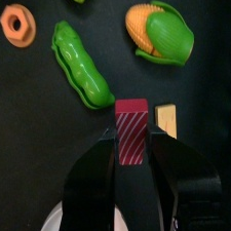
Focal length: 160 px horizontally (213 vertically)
I need to know which of the pea pod at (83, 67) and the yellow egg block at (165, 120) is farther from the camera. Tell me briefly.
That's the yellow egg block.
Not the length, the width: how wide is the pea pod at (83, 67)? [millimeters] Tell me briefly.
31 mm wide.
